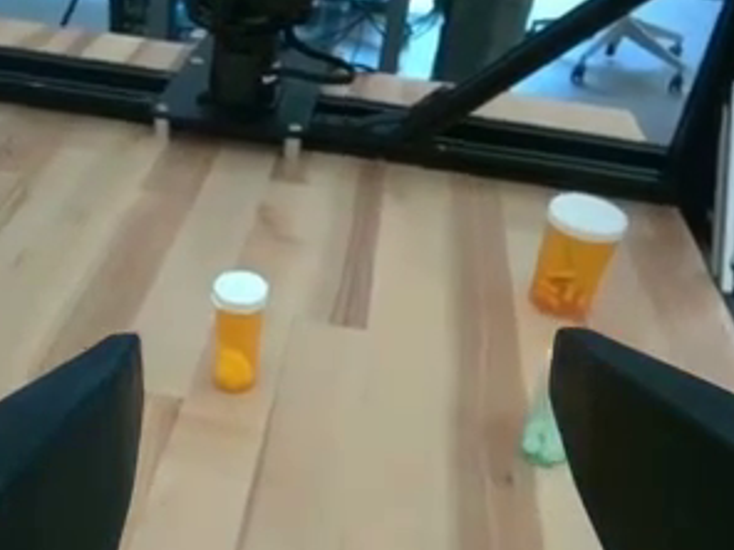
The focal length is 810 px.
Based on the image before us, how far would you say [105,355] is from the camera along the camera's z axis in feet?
0.310

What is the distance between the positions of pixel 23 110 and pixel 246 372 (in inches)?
14.44

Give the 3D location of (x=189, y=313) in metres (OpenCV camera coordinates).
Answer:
(-0.105, 0.022, 0.464)

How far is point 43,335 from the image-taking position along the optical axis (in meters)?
0.428

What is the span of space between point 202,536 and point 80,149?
364mm

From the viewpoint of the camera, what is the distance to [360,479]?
0.387 m

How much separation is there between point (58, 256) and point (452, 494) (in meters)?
0.277

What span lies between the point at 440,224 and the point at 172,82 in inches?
10.31

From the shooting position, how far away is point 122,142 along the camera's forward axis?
0.618 meters

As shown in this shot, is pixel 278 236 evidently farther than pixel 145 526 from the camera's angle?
Yes

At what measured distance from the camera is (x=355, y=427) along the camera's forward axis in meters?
0.413

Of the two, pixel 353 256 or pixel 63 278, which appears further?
pixel 353 256

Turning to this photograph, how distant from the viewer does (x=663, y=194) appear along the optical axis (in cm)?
66.2

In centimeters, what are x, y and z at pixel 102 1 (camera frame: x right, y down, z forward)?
(-100.2, -103.6, 289.1)

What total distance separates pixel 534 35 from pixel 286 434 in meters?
0.359

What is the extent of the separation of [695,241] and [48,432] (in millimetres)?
615

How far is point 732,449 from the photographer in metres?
0.076

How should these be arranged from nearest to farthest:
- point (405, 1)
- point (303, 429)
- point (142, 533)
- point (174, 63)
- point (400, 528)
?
point (142, 533), point (400, 528), point (303, 429), point (174, 63), point (405, 1)

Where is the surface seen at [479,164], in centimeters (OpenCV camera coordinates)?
(8.8, -8.9, 65.5)

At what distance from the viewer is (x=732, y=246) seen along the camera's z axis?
58.0cm

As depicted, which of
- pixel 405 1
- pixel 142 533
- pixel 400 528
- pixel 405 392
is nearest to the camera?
pixel 142 533

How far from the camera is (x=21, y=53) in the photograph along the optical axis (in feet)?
2.231

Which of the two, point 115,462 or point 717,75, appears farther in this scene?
point 717,75
